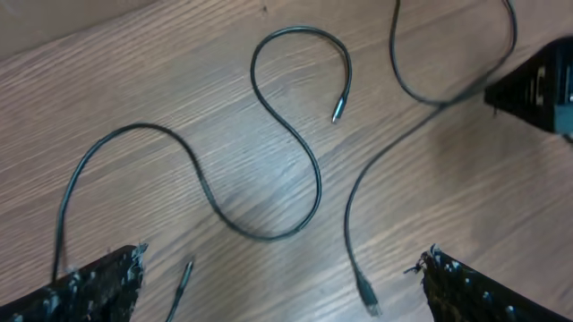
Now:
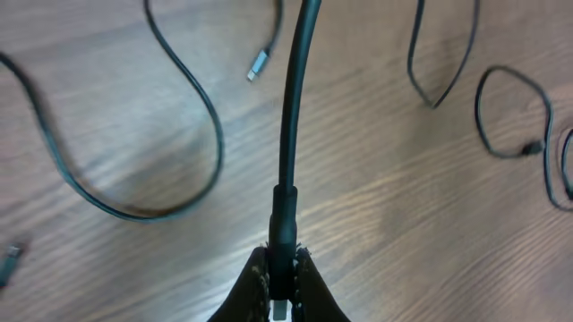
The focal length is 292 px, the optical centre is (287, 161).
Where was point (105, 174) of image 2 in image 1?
[237, 207]
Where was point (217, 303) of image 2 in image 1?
[331, 311]
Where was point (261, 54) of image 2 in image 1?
[340, 101]
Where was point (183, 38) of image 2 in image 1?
[281, 100]
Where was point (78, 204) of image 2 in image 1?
[222, 230]
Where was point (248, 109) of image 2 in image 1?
[335, 145]
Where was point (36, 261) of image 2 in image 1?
[198, 275]
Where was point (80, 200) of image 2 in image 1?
[223, 227]
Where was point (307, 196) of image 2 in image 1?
[396, 211]
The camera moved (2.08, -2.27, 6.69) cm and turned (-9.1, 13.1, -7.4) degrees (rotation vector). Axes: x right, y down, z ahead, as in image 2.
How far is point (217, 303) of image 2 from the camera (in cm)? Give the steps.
Same point in image 1: (331, 311)
Lens distortion: small
Without the rotation = (331, 311) rotated by (9.1, -13.1, 7.4) degrees = (248, 256)
Disparity in y = 256 − 303 = -47 px
Pixels from centre = 256 − 161 = 95 px
Depth = (focal length × move down − pixels from centre × move ahead) / disparity = (292 × (-2.27) − 95 × 6.69) / (-47) = (-662.84 − 635.55) / (-47) = -1298.39 / (-47) = 27.6 cm
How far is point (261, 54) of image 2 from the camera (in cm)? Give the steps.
Same point in image 1: (340, 101)
Lens distortion: small
Without the rotation = (340, 101) rotated by (9.1, -13.1, 7.4) degrees = (284, 55)
Disparity in x = 284 − 261 = 23 px
Pixels from centre = 284 − 287 = -3 px
Depth = (focal length × move right − pixels from centre × move ahead) / disparity = (292 × 2.08 − (-3) × 6.69) / 23 = (607.36 − (-20.07)) / 23 = 627.43 / 23 = 27.3 cm
